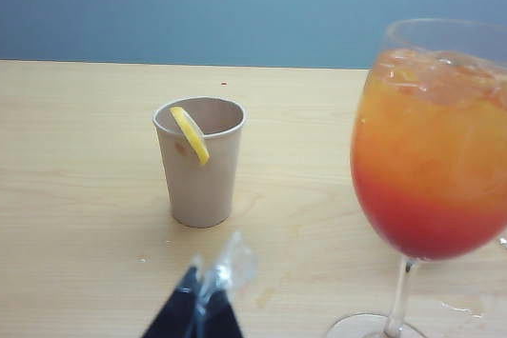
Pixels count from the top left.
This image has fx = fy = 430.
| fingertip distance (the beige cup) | 0.249 m |
